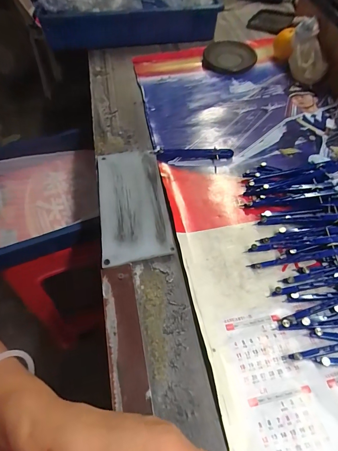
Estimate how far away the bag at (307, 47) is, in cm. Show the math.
Edge pixels: (300, 21), (313, 84)
True size ≈ 12.2 cm
Size in pixels = √((313 − 300)² + (84 − 21)²) = 64 px
Focal length ≈ 280 px
Depth = focal length × true size ÷ size in pixels = 280 × 12.2 ÷ 64 = 53.4 cm
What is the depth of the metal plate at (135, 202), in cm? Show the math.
Edge pixels: (135, 151), (134, 262)
True size ≈ 16.0 cm
Size in pixels = √((135 − 134)² + (262 − 151)²) = 111 px
Depth = focal length × true size ÷ size in pixels = 280 × 16.0 ÷ 111 = 40.4 cm
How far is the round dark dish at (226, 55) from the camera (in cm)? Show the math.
Edge pixels: (202, 55), (257, 60)
True size ≈ 12.0 cm
Size in pixels = √((257 − 202)² + (60 − 55)²) = 55 px
Depth = focal length × true size ÷ size in pixels = 280 × 12.0 ÷ 55 = 61.1 cm
